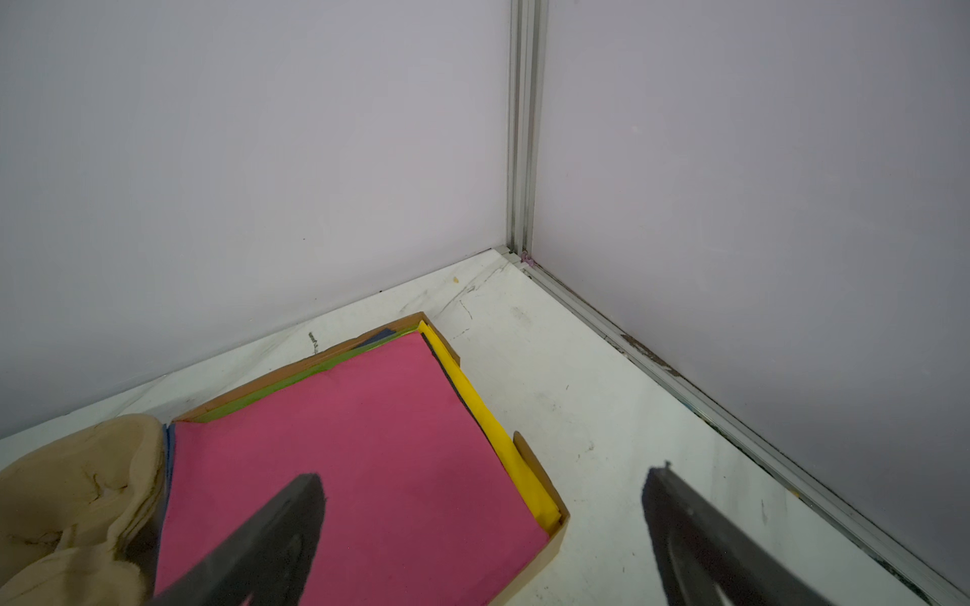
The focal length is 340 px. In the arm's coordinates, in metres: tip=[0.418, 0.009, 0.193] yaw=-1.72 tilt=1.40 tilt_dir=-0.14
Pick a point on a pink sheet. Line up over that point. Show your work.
Pink sheet: at (429, 535)
Going straight down, the gripper lands: below the picture
Offset right in the picture ≈ -0.037 m
Offset up in the picture ≈ 0.035 m
Picture right, in the arm's axes = (cos(yaw), sin(yaw)) = (cos(-1.72), sin(-1.72)) = (-0.149, -0.989)
Picture up, in the arm's axes = (-sin(yaw), cos(yaw)) = (0.989, -0.149)
Move = offset right × picture right + offset up × picture up = -0.037 × (-0.149, -0.989) + 0.035 × (0.989, -0.149) = (0.040, 0.031) m
New position = tip + move = (0.418, 0.009) + (0.040, 0.031) = (0.458, 0.040) m
Length of the move = √(0.040² + 0.031²) = 0.051 m
Lined up already (within 0.02 m)? 0.051 ≥ 0.02, so no
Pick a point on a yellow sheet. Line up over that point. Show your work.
Yellow sheet: at (540, 503)
Going straight down, the gripper lands: below the picture
Offset right in the picture ≈ 0.030 m
Offset up in the picture ≈ 0.054 m
Picture right, in the arm's axes = (cos(yaw), sin(yaw)) = (cos(-1.72), sin(-1.72)) = (-0.149, -0.989)
Picture up, in the arm's axes = (-sin(yaw), cos(yaw)) = (0.989, -0.149)
Move = offset right × picture right + offset up × picture up = 0.030 × (-0.149, -0.989) + 0.054 × (0.989, -0.149) = (0.049, -0.038) m
New position = tip + move = (0.418, 0.009) + (0.049, -0.038) = (0.467, -0.029) m
Length of the move = √(0.049² + (-0.038)²) = 0.062 m
Lined up already (within 0.02 m)? 0.062 ≥ 0.02, so no
